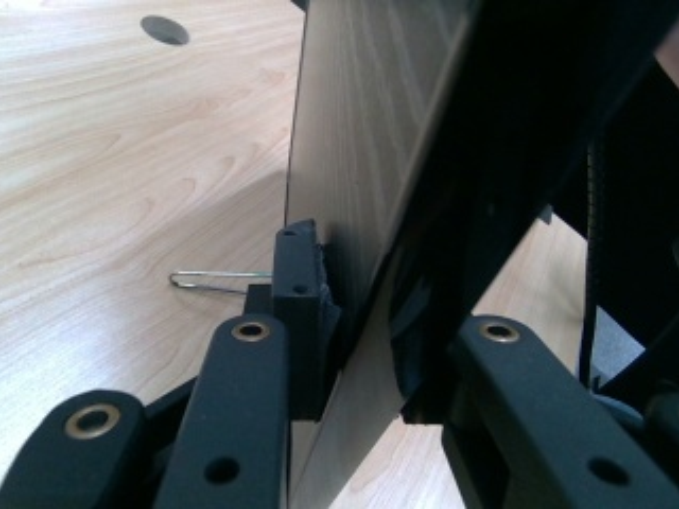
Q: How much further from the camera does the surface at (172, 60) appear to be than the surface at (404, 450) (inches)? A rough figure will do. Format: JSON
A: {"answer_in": 5}
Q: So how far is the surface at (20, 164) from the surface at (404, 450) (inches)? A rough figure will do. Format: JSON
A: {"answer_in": 12}
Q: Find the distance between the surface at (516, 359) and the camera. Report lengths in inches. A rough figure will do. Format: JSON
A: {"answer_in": 3}
